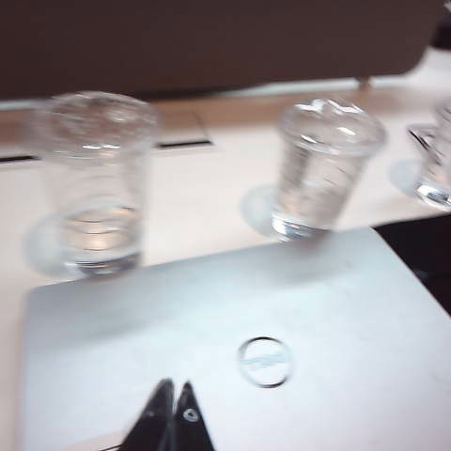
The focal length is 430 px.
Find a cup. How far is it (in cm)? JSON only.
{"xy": [92, 138], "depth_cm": 28.9}
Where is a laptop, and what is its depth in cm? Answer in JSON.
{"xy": [309, 343], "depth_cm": 32.2}
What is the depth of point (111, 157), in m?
0.283
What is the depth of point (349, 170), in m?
0.364
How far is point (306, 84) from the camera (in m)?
0.748
